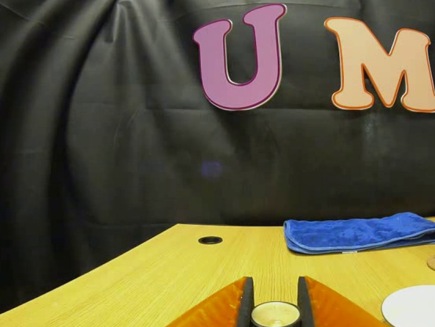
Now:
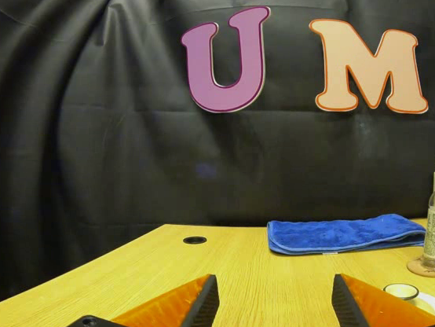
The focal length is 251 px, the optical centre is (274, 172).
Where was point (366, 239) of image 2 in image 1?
[385, 237]
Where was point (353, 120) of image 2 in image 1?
[369, 119]
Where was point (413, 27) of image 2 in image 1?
[425, 26]
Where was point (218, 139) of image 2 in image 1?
[232, 137]
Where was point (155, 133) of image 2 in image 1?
[168, 131]
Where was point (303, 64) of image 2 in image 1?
[319, 63]
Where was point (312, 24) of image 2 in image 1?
[327, 22]
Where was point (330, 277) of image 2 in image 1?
[351, 277]
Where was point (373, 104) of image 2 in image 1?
[388, 103]
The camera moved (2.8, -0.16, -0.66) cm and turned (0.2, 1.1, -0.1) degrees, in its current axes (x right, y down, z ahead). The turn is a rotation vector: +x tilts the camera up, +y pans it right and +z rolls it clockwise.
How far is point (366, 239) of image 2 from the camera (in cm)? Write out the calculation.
Same point in image 1: (385, 237)
Lens distortion: too large to triangulate
Depth: about 45.3 cm
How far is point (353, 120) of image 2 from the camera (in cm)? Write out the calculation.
Same point in image 1: (369, 119)
Lens distortion: too large to triangulate
Depth: about 60.5 cm
